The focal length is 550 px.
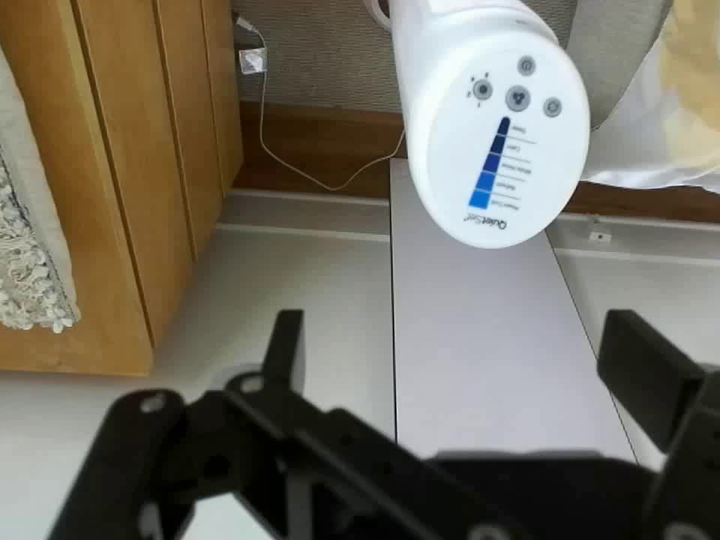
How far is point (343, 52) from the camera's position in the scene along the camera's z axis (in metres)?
1.232

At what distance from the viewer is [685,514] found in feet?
0.241

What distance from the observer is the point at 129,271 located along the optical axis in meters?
0.699

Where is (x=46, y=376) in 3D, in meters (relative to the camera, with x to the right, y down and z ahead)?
(-0.496, 0.168, 0.857)

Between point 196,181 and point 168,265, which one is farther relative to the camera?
point 196,181

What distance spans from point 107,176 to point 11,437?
0.427 meters

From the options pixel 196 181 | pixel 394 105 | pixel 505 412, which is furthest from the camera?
pixel 394 105

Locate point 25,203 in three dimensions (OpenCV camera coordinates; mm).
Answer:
(-327, -65, 530)

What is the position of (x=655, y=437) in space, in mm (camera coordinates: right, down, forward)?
(71, 40, 135)

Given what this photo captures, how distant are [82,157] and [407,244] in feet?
2.136

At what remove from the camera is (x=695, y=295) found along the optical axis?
3.992ft

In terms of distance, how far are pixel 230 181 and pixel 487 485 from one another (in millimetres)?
1211

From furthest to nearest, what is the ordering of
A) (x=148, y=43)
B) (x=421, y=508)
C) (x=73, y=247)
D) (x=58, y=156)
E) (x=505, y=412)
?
1. (x=505, y=412)
2. (x=148, y=43)
3. (x=73, y=247)
4. (x=58, y=156)
5. (x=421, y=508)

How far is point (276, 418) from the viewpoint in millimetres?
104

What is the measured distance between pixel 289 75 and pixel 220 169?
291 mm

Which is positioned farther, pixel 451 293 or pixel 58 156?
pixel 451 293

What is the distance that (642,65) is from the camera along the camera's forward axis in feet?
2.676

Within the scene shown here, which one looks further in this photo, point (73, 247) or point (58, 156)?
point (73, 247)

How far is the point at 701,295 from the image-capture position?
1.219m

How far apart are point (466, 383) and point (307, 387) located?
0.262 m

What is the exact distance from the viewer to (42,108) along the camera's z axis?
21.96 inches

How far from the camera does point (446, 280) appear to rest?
3.370 ft

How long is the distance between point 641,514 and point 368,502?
0.037 meters
